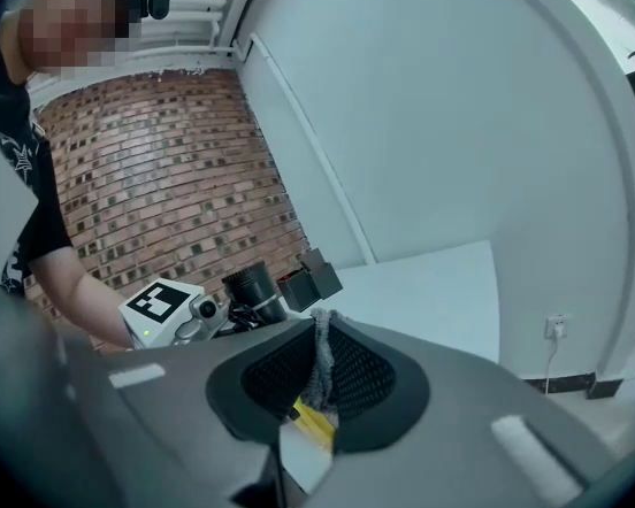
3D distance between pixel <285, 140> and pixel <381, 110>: 22 inches
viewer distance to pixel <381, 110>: 16 inches
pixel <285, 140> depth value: 32 inches
